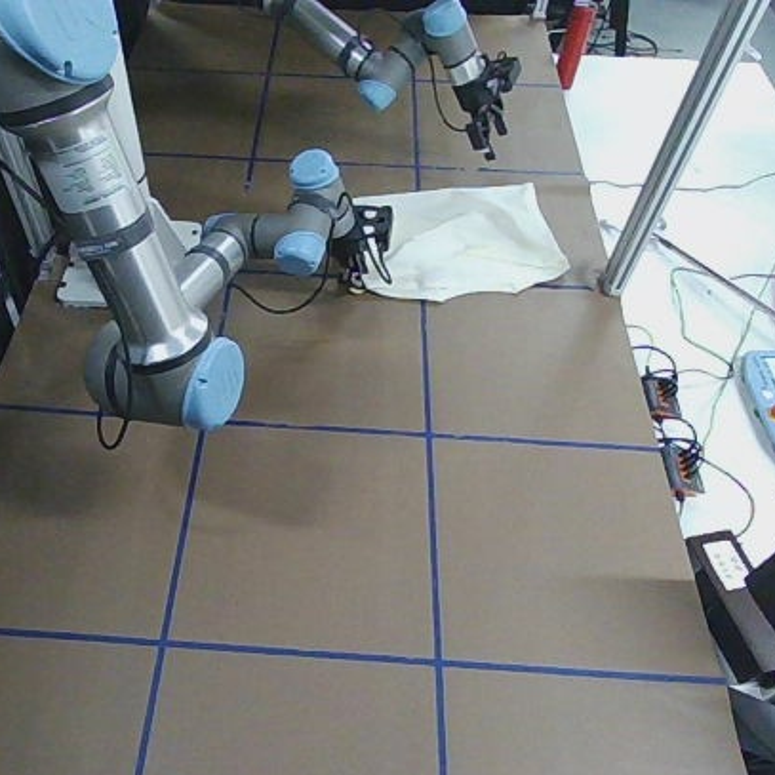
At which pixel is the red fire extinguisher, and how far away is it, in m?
(579, 33), 1.969 m
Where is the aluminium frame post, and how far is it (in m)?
(671, 164), 1.190 m
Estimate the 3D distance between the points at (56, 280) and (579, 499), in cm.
109.0
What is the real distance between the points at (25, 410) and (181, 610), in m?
0.489
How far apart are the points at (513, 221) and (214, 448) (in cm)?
84.6
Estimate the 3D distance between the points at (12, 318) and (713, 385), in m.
1.431
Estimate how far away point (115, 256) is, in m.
0.736
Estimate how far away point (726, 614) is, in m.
1.086
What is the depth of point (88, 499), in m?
1.156
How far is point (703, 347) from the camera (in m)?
1.499
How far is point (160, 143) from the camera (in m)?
1.737
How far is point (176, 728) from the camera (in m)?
0.952
